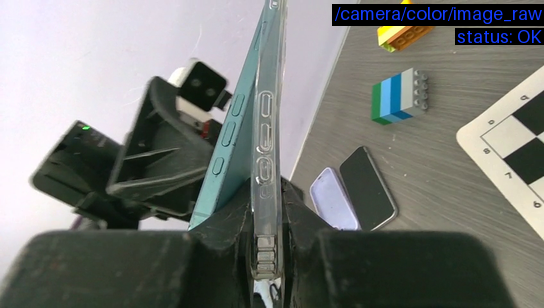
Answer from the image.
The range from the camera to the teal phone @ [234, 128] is 13 centimetres.
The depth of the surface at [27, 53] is 49 centimetres.
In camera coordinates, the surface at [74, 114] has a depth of 55 centimetres.
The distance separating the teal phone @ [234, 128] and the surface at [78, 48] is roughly 56 centimetres.
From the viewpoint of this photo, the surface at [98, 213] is 27 centimetres away.
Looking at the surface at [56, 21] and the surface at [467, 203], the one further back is the surface at [56, 21].
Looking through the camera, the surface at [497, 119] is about 32 centimetres away.
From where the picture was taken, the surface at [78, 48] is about 52 centimetres away.
